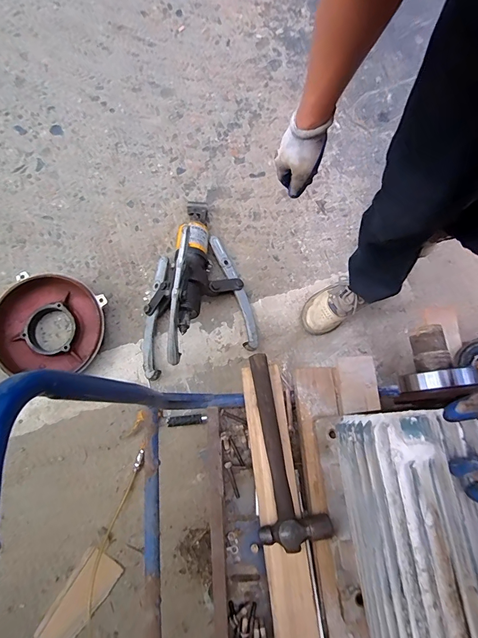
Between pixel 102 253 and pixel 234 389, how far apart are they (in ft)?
1.869

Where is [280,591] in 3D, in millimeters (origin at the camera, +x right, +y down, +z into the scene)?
(74, 486, 637)

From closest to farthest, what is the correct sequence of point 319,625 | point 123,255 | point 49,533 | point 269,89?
point 319,625 → point 49,533 → point 123,255 → point 269,89

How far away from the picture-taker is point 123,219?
111.0 cm

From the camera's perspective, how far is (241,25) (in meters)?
1.234

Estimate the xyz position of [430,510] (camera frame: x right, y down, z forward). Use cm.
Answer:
(22.5, 22.5, 42.1)

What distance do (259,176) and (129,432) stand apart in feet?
2.894

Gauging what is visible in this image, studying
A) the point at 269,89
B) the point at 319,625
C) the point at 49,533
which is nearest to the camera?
the point at 319,625

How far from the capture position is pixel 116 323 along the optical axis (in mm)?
1037

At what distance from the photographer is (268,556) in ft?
2.159

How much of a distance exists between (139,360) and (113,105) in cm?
83.4

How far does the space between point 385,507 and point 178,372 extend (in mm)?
682

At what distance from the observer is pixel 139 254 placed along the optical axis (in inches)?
43.24

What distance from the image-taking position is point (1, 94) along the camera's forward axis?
1.103 metres

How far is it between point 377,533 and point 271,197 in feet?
3.207

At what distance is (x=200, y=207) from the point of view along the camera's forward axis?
1118mm

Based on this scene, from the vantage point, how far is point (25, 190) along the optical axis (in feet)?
3.490

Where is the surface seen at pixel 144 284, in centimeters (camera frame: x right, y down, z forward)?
(-28.4, -10.3, 107.7)

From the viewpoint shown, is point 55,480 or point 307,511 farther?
point 55,480

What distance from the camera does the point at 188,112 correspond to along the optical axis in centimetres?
119.5

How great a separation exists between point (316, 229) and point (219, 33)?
0.763m

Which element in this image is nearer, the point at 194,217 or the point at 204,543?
the point at 204,543
